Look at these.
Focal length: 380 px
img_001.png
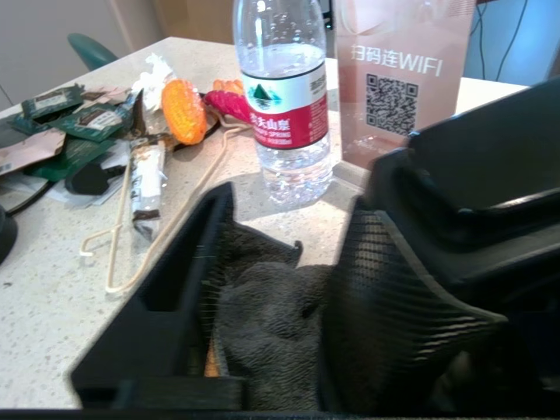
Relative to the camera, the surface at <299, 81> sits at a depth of 0.278m.
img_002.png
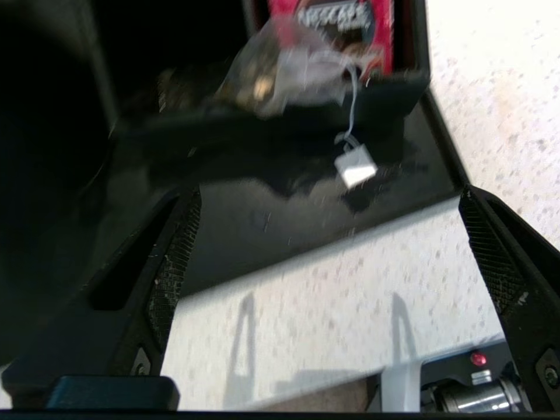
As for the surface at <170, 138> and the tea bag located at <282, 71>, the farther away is the surface at <170, 138>.
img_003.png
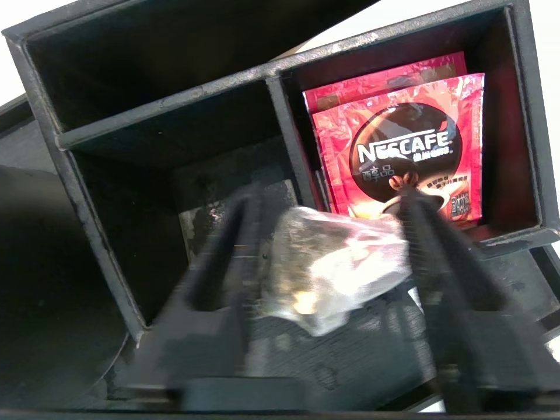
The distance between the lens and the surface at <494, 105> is 0.137m.
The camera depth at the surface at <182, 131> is 0.153m.
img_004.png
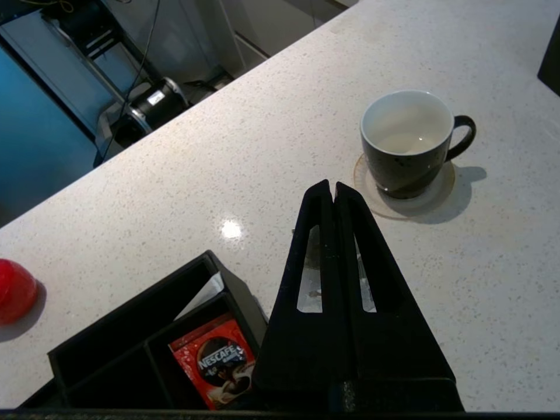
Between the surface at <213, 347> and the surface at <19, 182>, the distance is 1.481m.
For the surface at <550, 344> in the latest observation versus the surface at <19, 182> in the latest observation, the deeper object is the surface at <19, 182> in the latest observation.
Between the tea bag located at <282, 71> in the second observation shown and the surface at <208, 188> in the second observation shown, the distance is 0.116m.
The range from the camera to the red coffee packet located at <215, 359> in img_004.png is 0.331m.
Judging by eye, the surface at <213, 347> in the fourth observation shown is 0.331m from the camera.
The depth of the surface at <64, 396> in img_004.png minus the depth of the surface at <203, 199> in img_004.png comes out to -0.190m.
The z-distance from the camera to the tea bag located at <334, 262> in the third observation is 0.126m.
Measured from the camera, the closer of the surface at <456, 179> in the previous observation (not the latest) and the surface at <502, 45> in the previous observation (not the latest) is the surface at <502, 45> in the previous observation (not the latest).
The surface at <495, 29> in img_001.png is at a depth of 1.163m.
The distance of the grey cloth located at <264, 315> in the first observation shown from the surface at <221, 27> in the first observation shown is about 2.200m.
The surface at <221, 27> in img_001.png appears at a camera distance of 2.120m.
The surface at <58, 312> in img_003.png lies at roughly 0.162m from the camera.
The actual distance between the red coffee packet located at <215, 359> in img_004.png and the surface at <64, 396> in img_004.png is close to 0.124m.
